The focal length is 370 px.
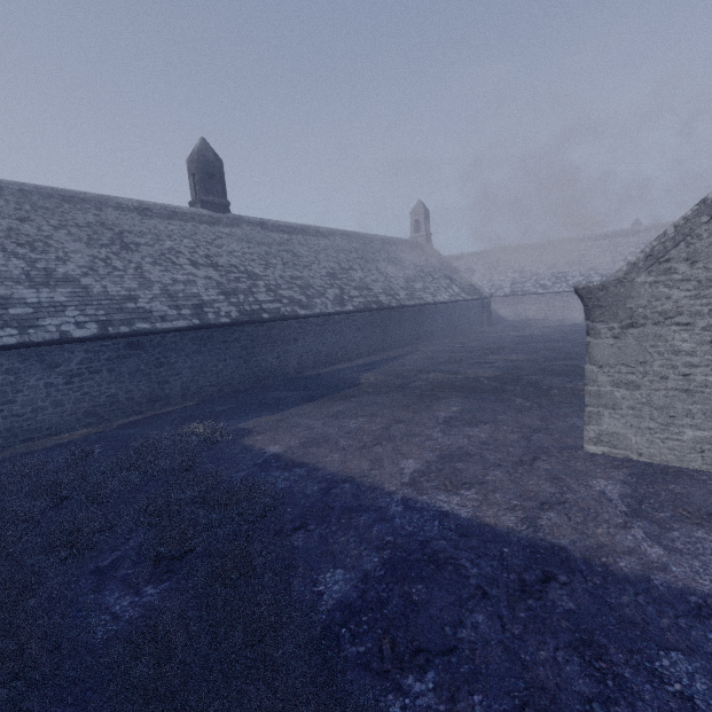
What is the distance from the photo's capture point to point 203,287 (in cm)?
1585

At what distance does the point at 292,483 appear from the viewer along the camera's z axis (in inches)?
274

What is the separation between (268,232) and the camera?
2340 centimetres

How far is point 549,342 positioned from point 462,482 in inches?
756

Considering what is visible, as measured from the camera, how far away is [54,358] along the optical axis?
1100 cm

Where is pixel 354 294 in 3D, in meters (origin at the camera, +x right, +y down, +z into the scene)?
(-0.06, -3.76, 22.28)

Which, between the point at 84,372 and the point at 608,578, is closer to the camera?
the point at 608,578

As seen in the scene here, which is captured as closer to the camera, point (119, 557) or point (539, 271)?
point (119, 557)

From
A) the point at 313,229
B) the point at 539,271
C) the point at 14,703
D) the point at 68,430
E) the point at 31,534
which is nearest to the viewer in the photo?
the point at 14,703

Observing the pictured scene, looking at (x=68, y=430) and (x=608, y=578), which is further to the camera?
(x=68, y=430)

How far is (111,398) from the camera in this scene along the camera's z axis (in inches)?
478

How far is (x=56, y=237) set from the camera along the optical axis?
45.5ft

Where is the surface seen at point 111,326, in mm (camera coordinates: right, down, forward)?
(-8036, -981, 12149)

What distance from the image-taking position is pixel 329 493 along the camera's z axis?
6.48m

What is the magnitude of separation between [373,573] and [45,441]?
1102 centimetres

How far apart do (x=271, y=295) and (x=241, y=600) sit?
50.6ft

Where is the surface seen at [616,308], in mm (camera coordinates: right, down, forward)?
(4732, -854, 6634)

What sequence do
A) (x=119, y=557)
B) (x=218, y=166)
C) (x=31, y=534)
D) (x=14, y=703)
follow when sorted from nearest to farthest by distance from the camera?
(x=14, y=703) < (x=119, y=557) < (x=31, y=534) < (x=218, y=166)

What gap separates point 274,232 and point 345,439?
18.6 m

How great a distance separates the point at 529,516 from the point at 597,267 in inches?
1647

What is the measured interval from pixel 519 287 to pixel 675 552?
42.0 meters

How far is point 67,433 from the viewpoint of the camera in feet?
36.9

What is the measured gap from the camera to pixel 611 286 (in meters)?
6.60
